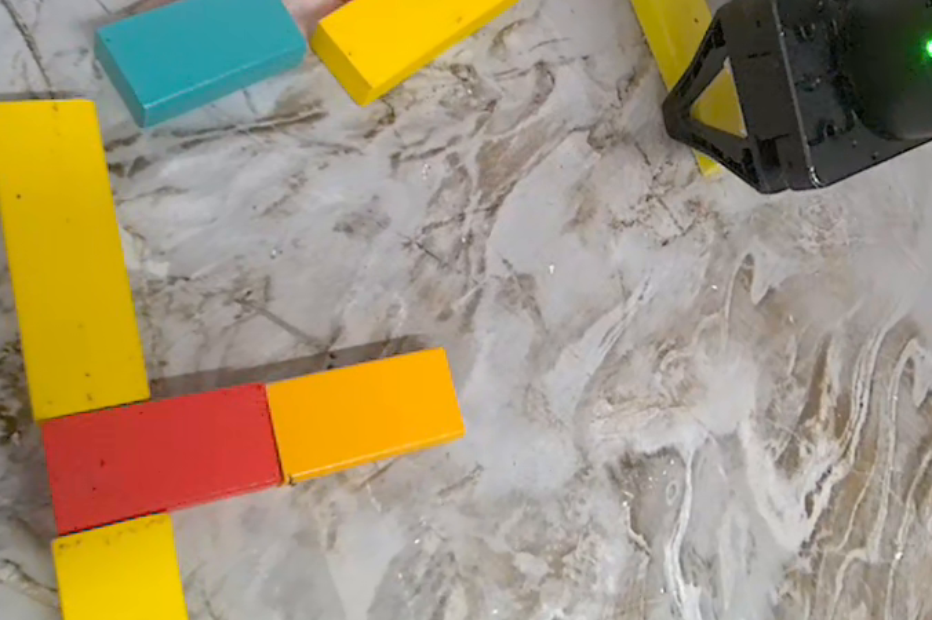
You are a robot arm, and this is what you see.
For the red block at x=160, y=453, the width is 3.0 cm.
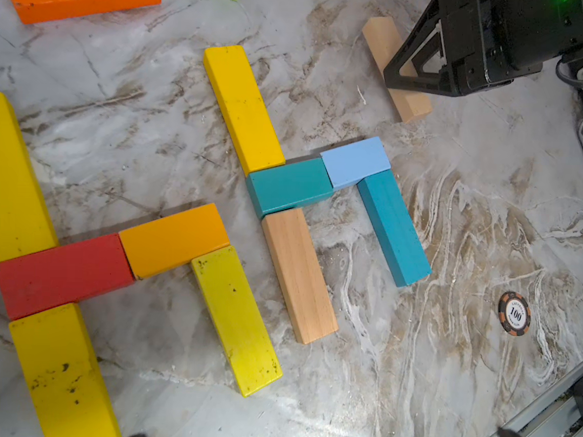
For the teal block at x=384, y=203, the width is 3.3 cm.
